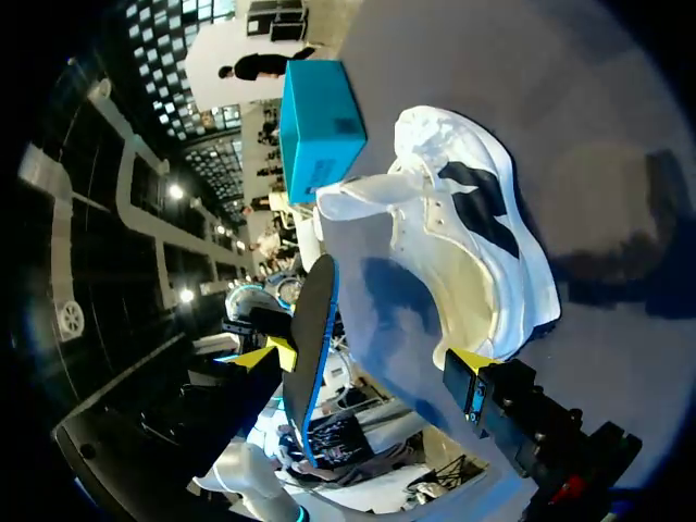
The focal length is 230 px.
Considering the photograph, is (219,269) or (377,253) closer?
(377,253)

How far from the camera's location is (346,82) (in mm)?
421

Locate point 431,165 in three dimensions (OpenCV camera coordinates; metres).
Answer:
(0.056, -0.084, 0.171)

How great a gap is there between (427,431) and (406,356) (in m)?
2.273

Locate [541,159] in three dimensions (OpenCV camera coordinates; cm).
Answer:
(15.9, -9.7, 14.1)

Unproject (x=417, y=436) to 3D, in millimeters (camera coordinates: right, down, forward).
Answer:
(653, 2049, 2163)

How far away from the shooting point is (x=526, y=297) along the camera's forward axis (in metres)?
0.148

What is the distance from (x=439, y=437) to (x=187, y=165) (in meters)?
9.330

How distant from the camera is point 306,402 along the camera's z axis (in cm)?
15.7

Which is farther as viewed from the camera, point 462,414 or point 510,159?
point 462,414

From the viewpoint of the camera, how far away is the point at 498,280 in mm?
141

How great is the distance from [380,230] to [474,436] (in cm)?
44.9

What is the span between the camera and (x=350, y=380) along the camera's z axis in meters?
4.183

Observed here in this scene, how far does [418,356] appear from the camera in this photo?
1.415 feet

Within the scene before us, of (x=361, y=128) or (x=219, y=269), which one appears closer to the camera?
(x=361, y=128)

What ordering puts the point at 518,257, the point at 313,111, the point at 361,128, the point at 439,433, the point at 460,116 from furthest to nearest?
the point at 439,433 > the point at 361,128 > the point at 313,111 > the point at 460,116 > the point at 518,257

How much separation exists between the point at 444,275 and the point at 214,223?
27.756 ft

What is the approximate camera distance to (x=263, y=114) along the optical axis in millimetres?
5241

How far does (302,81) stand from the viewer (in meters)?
0.383

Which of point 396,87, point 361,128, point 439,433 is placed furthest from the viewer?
point 439,433

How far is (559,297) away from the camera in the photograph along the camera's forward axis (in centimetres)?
15.5

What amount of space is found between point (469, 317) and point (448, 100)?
251 millimetres

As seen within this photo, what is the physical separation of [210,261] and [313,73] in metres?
7.785
